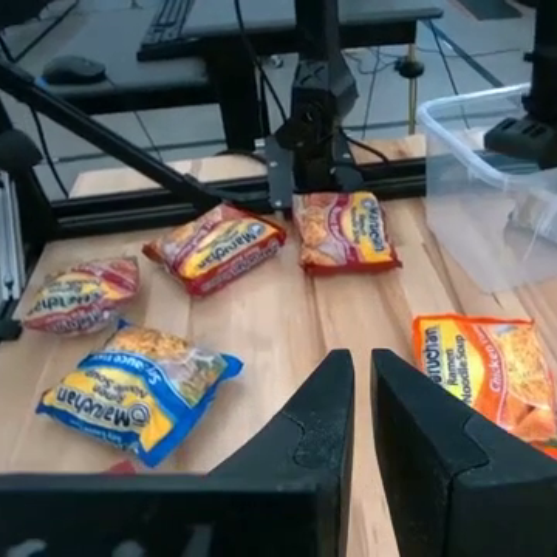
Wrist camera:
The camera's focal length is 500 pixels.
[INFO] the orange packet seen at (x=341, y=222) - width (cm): 10.1
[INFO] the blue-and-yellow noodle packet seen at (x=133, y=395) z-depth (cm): 40.8
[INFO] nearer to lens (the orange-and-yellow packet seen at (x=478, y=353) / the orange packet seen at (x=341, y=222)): orange-and-yellow packet
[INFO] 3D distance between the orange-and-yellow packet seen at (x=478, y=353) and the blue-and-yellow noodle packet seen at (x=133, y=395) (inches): 11.4
